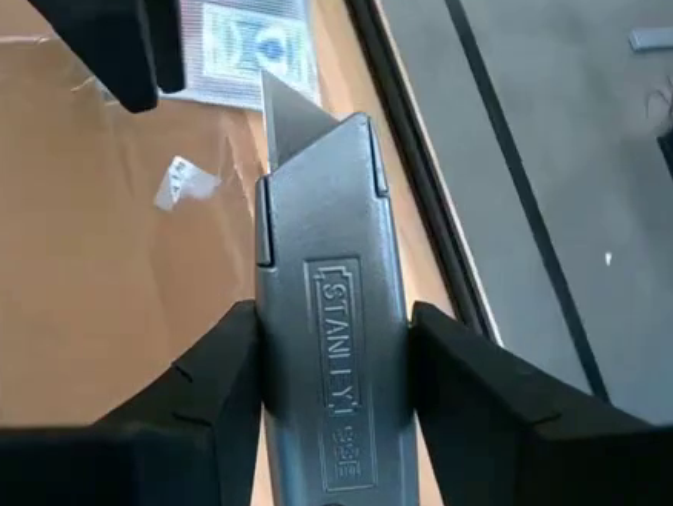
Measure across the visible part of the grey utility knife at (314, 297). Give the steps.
Actual size ≈ 2.7 cm
Endpoints: (256, 301), (402, 291)
Apparent size = √((402 − 256)² + (301 − 291)²) = 146 px
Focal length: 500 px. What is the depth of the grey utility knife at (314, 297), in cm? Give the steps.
Depth = focal length × actual size / apparent size = 500 × 2.7 / 146 = 9.2 cm
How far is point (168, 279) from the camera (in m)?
0.367
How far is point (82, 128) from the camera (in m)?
0.270
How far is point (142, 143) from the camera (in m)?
0.383
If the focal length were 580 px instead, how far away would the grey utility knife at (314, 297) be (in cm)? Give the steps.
Depth = focal length × actual size / apparent size = 580 × 2.7 / 146 = 10.7 cm
